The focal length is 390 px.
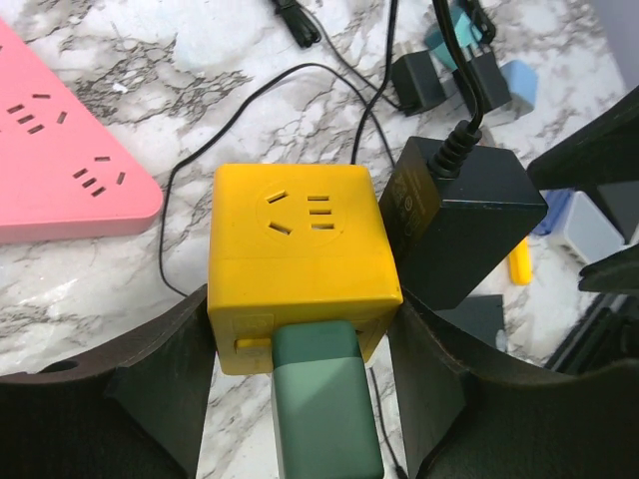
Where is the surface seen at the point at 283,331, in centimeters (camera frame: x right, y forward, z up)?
(-1.2, 11.7, -2.6)

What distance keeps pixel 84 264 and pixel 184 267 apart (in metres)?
0.06

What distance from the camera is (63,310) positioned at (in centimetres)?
22.2

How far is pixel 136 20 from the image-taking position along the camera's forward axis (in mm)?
260

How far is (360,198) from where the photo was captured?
13.7 centimetres

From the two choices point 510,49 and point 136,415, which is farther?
point 510,49

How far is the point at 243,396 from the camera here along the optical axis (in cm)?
26.3

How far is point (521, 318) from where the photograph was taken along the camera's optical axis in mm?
404

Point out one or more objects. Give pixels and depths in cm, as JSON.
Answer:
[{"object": "yellow cube socket", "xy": [300, 254], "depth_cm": 12.0}, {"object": "black plug", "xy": [453, 226], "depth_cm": 12.2}, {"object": "green plug", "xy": [323, 409], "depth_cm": 10.6}, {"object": "pink power strip", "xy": [60, 170], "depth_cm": 19.9}]

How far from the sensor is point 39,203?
0.625ft

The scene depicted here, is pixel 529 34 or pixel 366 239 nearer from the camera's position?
pixel 366 239

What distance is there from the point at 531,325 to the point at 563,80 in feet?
1.05

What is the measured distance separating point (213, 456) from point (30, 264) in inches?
6.29

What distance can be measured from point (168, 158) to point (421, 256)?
19.6 cm

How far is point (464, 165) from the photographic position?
0.415 feet

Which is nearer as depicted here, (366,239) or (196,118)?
(366,239)

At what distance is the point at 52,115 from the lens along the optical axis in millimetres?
203

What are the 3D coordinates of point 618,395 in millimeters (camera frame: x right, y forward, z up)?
(29, 38, -15)
